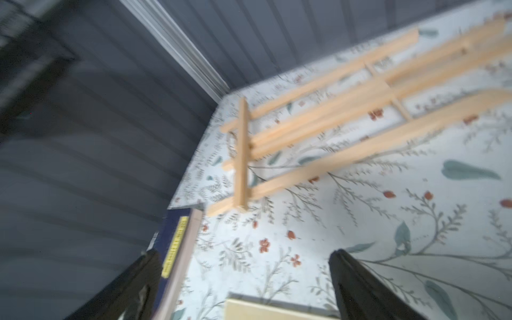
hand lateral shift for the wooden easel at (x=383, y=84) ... Right: 17 cm.
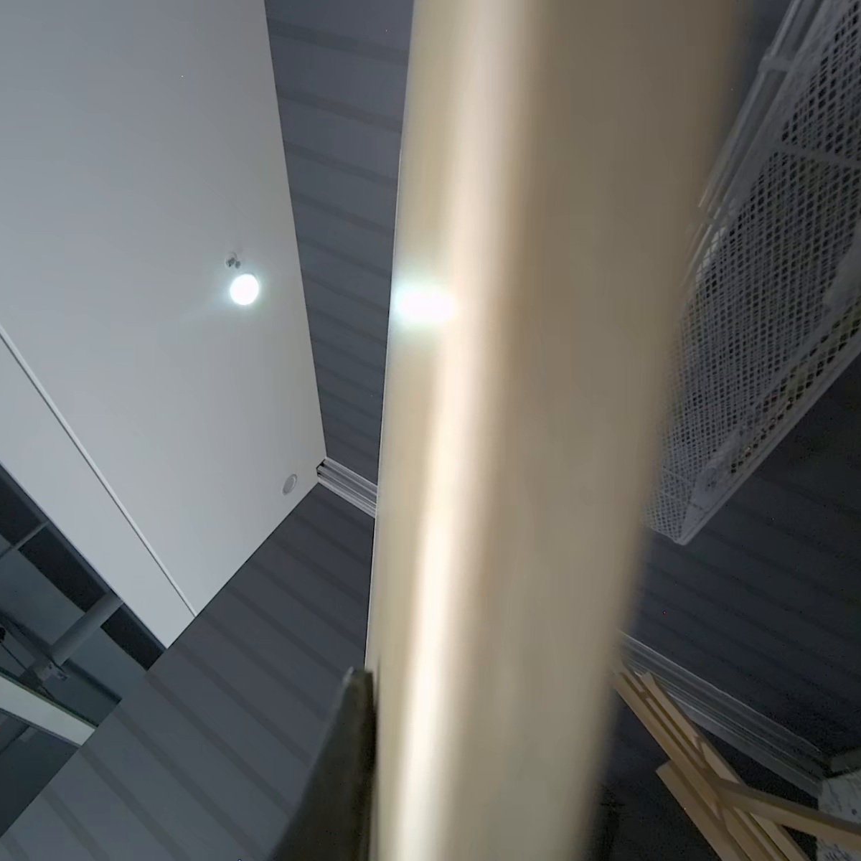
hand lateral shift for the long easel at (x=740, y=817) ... Right: 26 cm.
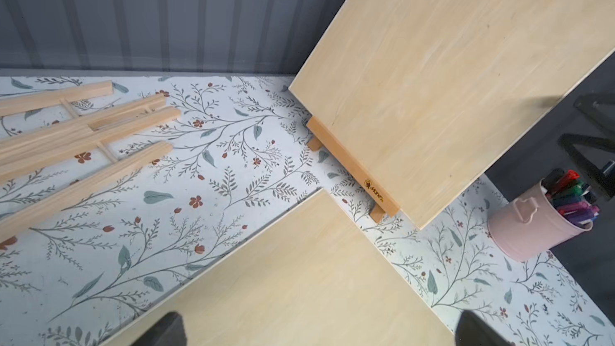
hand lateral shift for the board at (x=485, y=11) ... Right: 20 cm.
